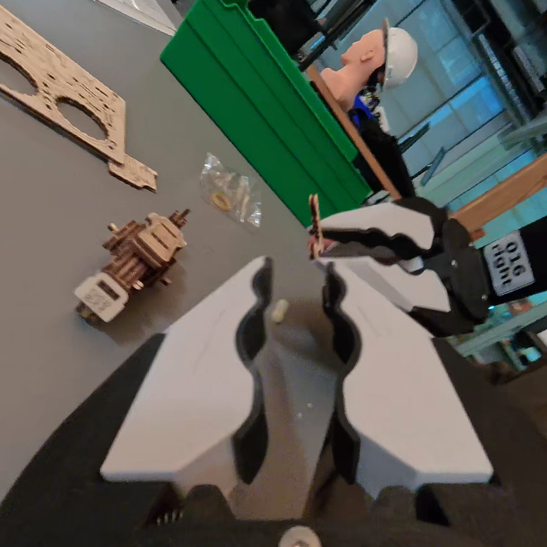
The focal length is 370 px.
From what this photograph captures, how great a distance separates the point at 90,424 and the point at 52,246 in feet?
0.447

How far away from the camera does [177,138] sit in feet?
1.179

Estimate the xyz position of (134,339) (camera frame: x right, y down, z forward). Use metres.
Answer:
(-0.067, 0.033, 0.188)

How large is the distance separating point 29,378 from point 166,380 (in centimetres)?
8.9

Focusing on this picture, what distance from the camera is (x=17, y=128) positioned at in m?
0.213

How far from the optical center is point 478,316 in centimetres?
23.2

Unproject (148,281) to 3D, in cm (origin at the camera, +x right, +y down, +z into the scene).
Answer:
(-5.9, 0.4, 18.4)

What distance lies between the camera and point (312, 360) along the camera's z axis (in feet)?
1.039

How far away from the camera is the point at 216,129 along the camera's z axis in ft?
1.509

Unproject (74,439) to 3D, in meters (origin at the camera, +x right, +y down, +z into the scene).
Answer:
(-0.036, 0.031, 0.070)

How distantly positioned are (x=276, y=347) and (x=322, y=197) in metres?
0.269

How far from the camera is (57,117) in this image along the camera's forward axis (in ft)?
0.769

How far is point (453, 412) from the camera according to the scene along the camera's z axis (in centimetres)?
7.0

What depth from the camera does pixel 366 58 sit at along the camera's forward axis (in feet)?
5.125

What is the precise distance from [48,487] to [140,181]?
0.232 m

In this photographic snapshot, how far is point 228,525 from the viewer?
0.051 meters
